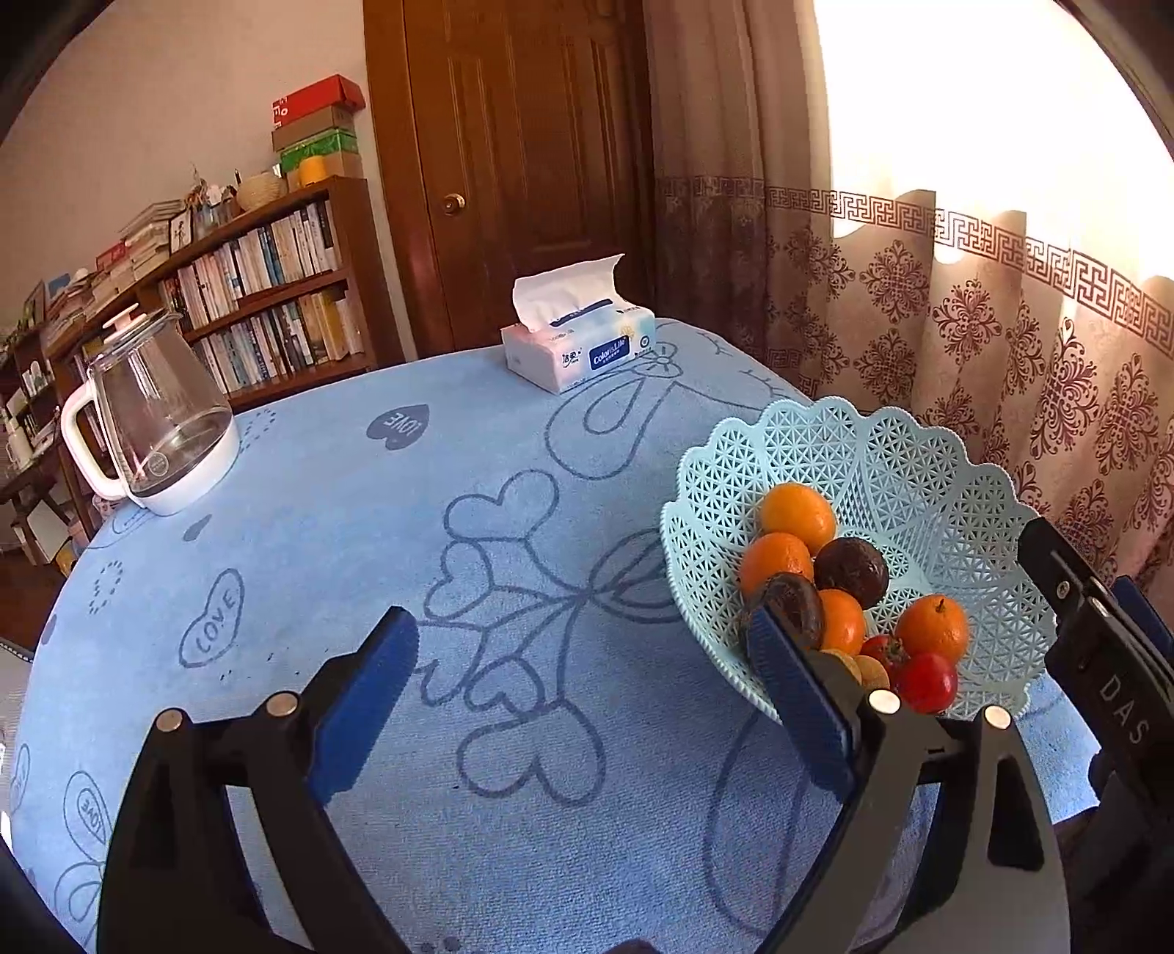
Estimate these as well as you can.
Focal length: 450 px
will need to grip the tissue pack at x=577, y=332, how wide is it
Answer in inches. Tell me briefly.
For the tissue pack at x=577, y=332, the width is 5.0 inches.
Please report the distance between the lens and the tissue pack at x=577, y=332. Answer in inches. Answer in a sentence.
The distance between the camera and the tissue pack at x=577, y=332 comes out to 15.2 inches.
I need to know which is nearer the camera, the mint lattice basket at x=943, y=518 or the bookshelf at x=360, y=266. Answer in a sentence.
Out of the mint lattice basket at x=943, y=518 and the bookshelf at x=360, y=266, closest to the camera is the mint lattice basket.
